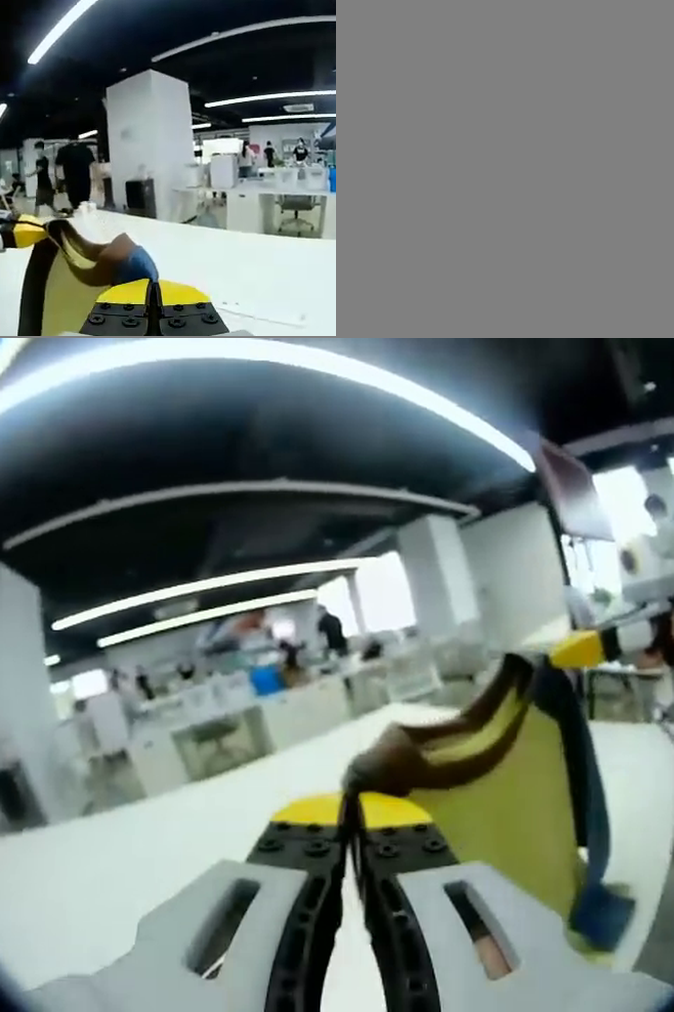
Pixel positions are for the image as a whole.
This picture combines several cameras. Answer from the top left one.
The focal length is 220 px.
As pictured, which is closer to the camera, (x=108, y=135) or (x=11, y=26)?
(x=11, y=26)

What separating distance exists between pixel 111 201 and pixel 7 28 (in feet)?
10.713

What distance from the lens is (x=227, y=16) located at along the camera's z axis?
2.130 meters

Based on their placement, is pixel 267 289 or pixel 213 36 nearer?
pixel 267 289

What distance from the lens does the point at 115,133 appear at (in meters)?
3.554

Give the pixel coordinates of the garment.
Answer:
(72, 298)

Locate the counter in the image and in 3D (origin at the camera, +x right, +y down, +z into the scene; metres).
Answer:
(292, 276), at (0.428, 0.354, 0.576)

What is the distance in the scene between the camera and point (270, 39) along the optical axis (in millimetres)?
2435

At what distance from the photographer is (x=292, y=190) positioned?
2.079 metres

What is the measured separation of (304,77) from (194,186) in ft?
10.726

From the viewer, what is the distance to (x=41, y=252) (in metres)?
0.228

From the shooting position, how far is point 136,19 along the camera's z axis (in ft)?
7.042

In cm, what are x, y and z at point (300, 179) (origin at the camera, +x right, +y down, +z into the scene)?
(148.0, 9.0, 209.8)

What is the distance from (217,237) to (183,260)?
29.5 cm

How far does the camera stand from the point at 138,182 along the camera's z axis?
2.928 metres

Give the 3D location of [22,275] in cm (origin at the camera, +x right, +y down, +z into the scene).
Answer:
(-58.4, 42.4, 65.4)

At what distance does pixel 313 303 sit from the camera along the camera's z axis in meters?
0.415

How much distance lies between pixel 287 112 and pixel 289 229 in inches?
182.29

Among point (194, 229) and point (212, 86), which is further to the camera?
point (212, 86)
